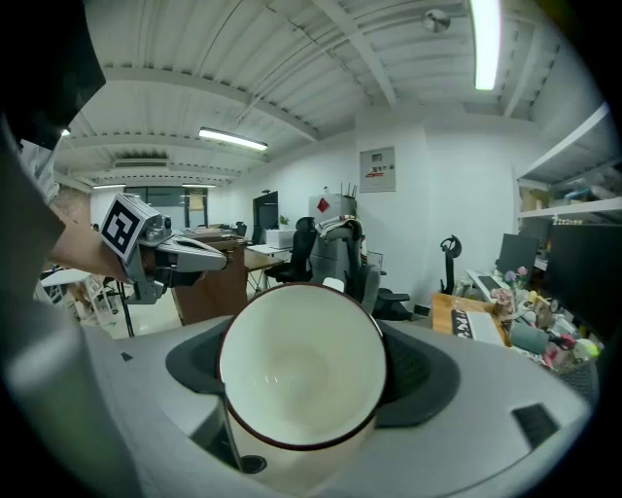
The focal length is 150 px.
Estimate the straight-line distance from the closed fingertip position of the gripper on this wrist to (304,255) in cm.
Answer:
158.9

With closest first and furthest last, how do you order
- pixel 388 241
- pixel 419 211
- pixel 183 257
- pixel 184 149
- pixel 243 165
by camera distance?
pixel 183 257
pixel 419 211
pixel 388 241
pixel 184 149
pixel 243 165

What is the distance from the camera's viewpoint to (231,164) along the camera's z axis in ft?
12.778

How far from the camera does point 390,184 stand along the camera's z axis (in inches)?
61.92

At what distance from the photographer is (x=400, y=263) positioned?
1.626 metres

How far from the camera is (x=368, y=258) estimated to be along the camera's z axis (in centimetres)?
185.5

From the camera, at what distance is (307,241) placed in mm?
1702

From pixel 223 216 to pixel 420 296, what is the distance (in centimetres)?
660.6

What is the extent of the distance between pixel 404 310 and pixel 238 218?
535.0cm

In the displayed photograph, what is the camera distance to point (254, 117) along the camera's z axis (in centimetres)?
186.7

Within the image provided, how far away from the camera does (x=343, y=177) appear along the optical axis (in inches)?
85.81

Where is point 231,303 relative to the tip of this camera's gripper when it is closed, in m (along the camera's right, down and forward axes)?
(-0.412, 0.270, 0.641)

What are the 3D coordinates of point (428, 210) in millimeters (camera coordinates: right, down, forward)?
(1376, -408, 1359)

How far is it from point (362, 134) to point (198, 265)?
235.1cm

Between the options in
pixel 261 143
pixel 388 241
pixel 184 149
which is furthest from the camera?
pixel 184 149

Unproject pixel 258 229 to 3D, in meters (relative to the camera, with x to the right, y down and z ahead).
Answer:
(-1.318, -0.481, 3.901)

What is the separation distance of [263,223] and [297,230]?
169.8cm

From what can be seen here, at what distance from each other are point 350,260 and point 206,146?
11.642 feet

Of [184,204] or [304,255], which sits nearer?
[304,255]

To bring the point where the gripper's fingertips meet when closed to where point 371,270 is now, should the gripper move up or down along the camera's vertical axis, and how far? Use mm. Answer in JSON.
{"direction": "down", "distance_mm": 114}

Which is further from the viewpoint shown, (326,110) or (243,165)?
(243,165)

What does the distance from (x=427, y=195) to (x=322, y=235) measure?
1.347 metres

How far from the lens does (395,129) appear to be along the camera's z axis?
1380mm

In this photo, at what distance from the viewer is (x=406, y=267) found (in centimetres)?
158.8

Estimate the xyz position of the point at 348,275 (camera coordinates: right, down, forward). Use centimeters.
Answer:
(36.6, 25.3, 123.9)

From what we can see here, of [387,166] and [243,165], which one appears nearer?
[387,166]

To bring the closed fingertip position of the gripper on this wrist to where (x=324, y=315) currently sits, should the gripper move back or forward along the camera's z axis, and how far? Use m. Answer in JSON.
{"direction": "back", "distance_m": 0.024}
